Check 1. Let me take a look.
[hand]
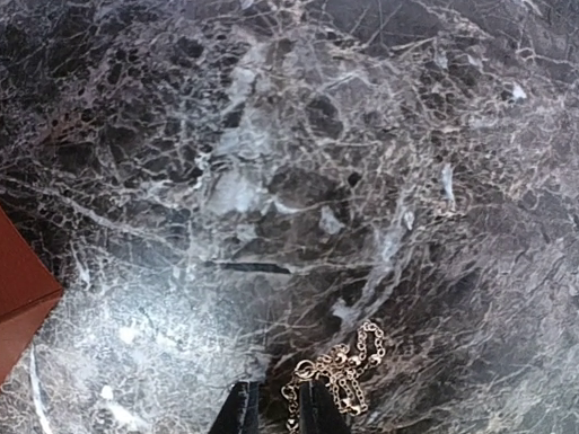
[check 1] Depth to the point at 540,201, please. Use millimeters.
About 87 mm
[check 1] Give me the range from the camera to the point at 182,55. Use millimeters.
About 91 mm
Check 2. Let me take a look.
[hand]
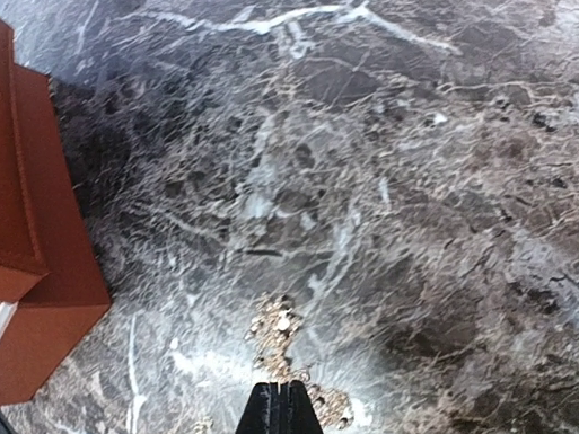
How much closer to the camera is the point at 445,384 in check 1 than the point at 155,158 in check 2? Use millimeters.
93 mm
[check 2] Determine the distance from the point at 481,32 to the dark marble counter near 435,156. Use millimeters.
About 50 mm
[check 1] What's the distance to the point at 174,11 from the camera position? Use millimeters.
About 90 mm
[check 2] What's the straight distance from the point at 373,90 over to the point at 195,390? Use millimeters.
About 146 mm
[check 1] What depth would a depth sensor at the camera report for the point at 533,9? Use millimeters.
About 81 mm
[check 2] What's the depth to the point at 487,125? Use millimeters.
About 113 mm
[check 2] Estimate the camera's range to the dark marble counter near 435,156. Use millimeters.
About 121 mm
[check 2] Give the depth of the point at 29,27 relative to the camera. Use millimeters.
About 339 mm
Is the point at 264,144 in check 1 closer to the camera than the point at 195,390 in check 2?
Yes
